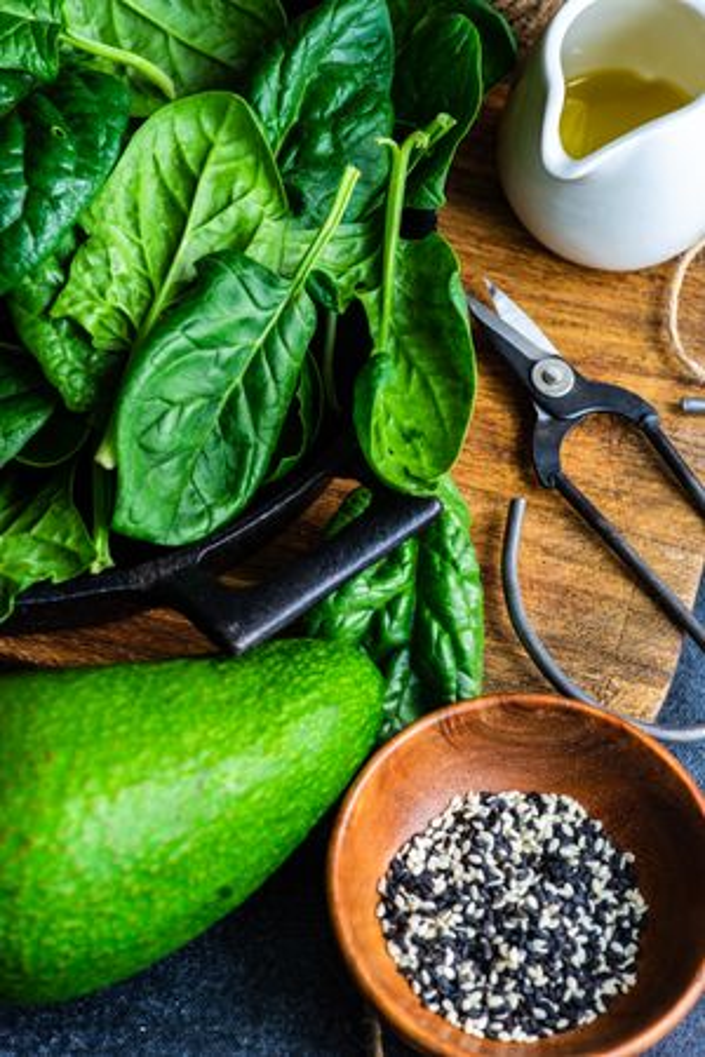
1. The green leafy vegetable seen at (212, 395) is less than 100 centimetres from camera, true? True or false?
true
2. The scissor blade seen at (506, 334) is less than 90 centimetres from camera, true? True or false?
true
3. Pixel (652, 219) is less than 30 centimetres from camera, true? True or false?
false
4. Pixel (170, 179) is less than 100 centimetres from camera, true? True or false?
true
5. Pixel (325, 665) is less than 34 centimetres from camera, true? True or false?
false
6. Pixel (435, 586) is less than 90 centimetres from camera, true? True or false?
true
